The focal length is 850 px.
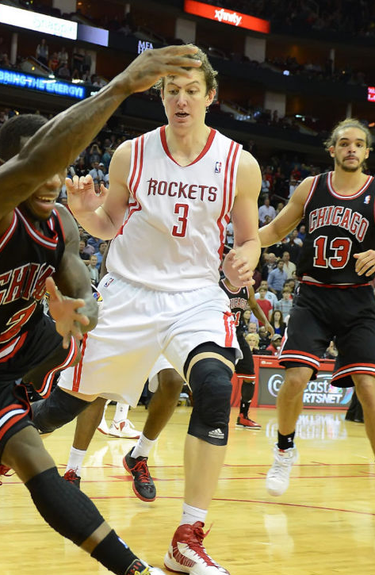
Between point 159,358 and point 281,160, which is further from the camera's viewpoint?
point 281,160

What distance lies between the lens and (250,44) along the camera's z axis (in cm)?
3481

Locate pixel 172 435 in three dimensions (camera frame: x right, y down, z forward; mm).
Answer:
(-163, 1582, 9232)

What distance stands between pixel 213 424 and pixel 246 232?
1.03 meters

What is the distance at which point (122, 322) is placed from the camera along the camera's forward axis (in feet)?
13.5

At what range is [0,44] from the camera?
99.7 ft

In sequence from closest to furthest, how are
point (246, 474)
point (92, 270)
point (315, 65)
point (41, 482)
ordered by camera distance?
point (41, 482) → point (246, 474) → point (92, 270) → point (315, 65)

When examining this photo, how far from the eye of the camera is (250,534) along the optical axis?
4.58 m

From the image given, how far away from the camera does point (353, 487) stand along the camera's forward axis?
6.57m

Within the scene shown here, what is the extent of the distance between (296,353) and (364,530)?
3.69 ft

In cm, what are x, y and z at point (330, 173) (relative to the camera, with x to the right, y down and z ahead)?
(98, -78, 582)

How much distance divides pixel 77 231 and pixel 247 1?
107ft

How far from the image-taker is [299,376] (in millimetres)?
5370

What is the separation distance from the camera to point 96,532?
2.71 m

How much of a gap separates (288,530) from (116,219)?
195cm

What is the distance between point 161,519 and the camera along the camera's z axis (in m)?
4.73

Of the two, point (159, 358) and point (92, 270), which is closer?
point (159, 358)

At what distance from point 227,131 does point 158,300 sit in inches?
1056

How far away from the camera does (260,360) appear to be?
13.4 metres

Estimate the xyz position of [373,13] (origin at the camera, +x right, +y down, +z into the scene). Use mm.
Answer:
(7738, -11400, 35149)

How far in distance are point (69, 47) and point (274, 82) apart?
318 inches

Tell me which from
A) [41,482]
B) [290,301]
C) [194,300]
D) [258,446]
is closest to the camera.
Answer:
[41,482]
